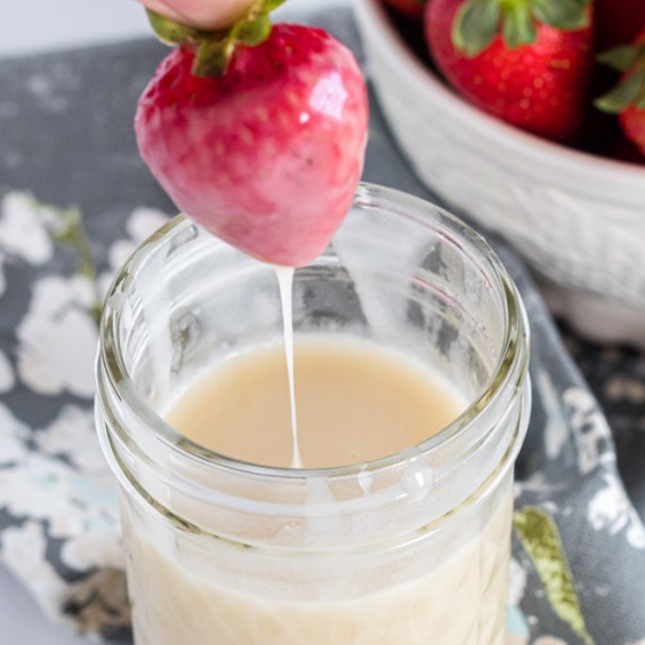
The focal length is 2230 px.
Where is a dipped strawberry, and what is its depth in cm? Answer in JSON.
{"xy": [257, 134], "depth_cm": 31.9}
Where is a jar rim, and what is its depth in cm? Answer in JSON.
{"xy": [356, 470], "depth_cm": 34.6}
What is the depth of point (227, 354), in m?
0.41
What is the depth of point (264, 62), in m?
0.32
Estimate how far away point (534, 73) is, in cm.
47.7
